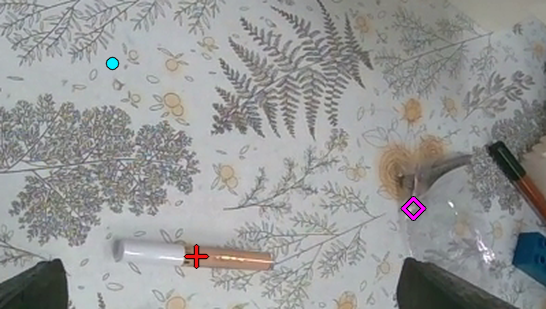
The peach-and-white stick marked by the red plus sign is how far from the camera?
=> 363 mm
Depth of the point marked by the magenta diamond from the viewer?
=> 478 mm
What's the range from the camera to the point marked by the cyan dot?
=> 371 mm
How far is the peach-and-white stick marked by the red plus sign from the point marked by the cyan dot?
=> 132 mm
